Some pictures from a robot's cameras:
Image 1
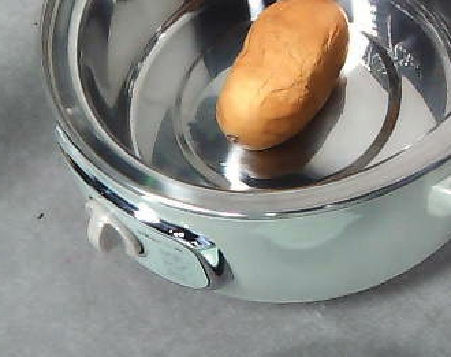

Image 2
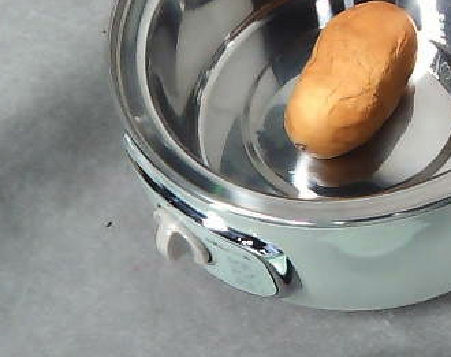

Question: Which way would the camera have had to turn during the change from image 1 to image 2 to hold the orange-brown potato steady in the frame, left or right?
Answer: right

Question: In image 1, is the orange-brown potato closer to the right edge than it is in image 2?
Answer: no

